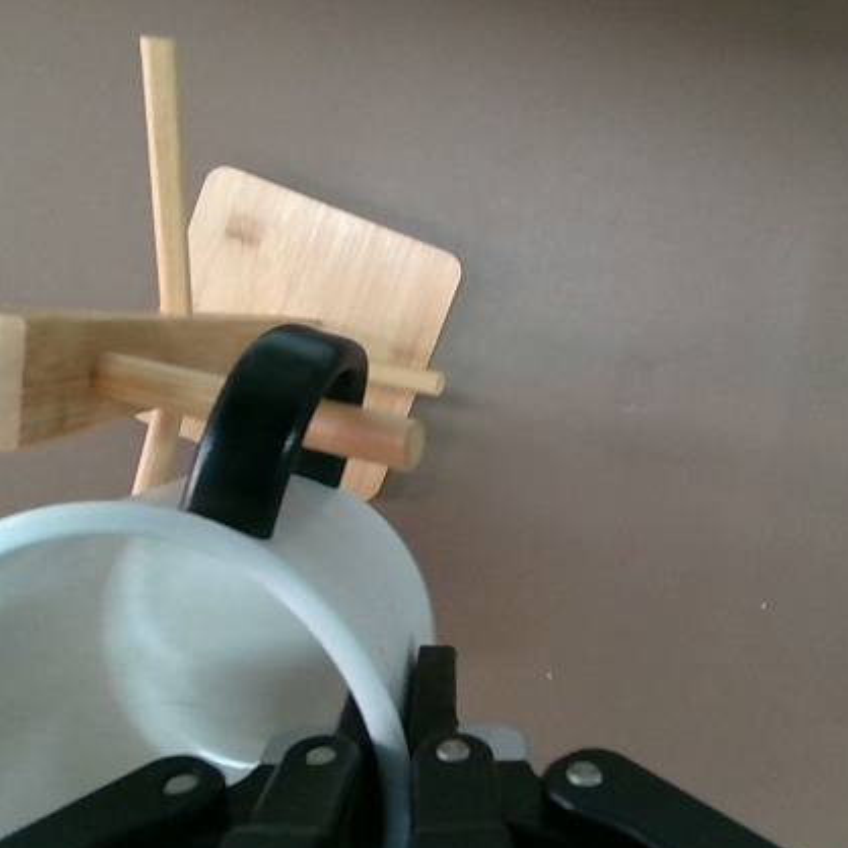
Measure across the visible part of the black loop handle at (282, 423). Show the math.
True span ~ 3.9 cm
Endpoints: (246, 531), (314, 329)
Apparent span = sqrt((314 - 246)**2 + (531 - 329)**2) = 213 px
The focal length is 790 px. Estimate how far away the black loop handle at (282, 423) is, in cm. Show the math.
Distance from the camera = focal length * true span / apparent span = 790 * 3.9 / 213 = 14.5 cm
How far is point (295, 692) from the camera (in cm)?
18.5
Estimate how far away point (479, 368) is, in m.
0.478
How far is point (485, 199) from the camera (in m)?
0.469
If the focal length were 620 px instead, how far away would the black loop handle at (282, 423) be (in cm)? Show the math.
Distance from the camera = focal length * true span / apparent span = 620 * 3.9 / 213 = 11.4 cm
